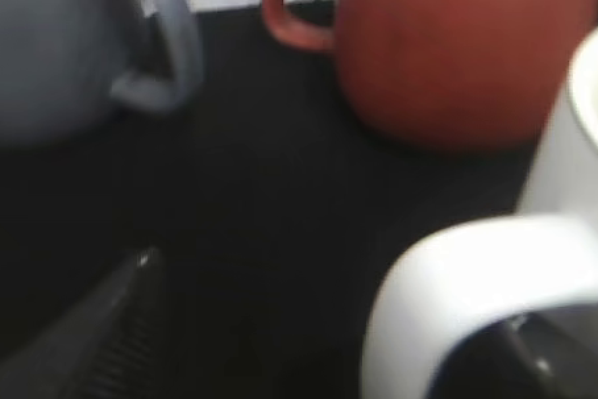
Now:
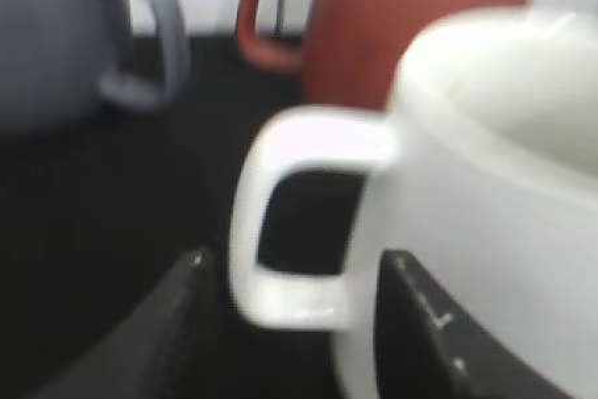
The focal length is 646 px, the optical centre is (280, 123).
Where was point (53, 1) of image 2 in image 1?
[47, 3]
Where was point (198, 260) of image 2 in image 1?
on the gripper
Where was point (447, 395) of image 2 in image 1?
on the gripper
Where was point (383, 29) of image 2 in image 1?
[423, 6]
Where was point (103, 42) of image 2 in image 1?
[111, 41]
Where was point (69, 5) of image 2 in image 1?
[66, 5]
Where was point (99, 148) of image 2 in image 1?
[116, 156]
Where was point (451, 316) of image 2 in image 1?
on the gripper
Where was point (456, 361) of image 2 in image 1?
on the gripper
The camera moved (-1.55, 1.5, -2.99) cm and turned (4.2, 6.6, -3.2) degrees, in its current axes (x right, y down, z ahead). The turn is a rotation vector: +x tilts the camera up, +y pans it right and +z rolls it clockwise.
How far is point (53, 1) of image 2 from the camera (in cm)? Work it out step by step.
Same point in image 1: (47, 3)
Lens distortion: small
Without the rotation = (47, 3) rotated by (-4.2, -6.6, 3.2) degrees = (-32, 31)
Parallax in x = -32 − 53 = -85 px
Pixels from centre = -32 − 280 = -312 px
Depth = (focal length × move right − pixels from centre × move ahead) / parallax = (646 × (-1.55) − (-312) × (-2.99)) / (-85) = (-1001.3 − 932.88) / (-85) = -1934.18 / (-85) = 22.8 cm
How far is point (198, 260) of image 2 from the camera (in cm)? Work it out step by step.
Same point in image 1: it moves with the camera, so can't triangulate
Estimated depth ≈ 11.0 cm
